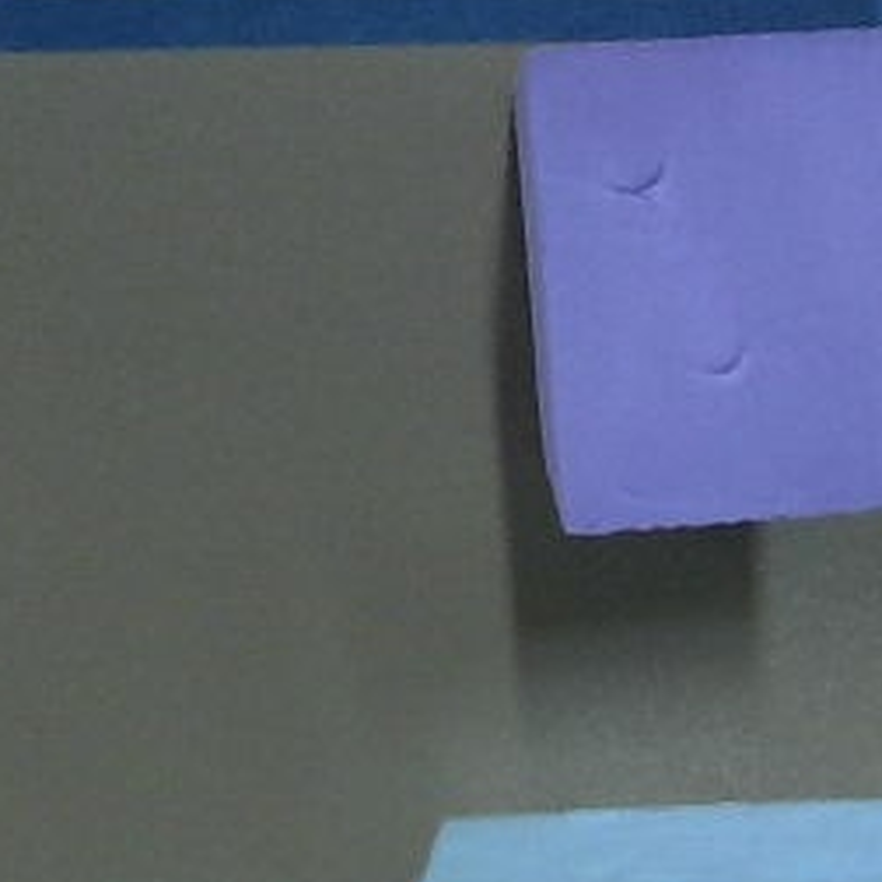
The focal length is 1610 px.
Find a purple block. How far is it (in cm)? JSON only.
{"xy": [775, 218], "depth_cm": 19.8}
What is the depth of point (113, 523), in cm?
25.2
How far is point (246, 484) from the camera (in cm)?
25.4
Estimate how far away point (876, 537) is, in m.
0.265
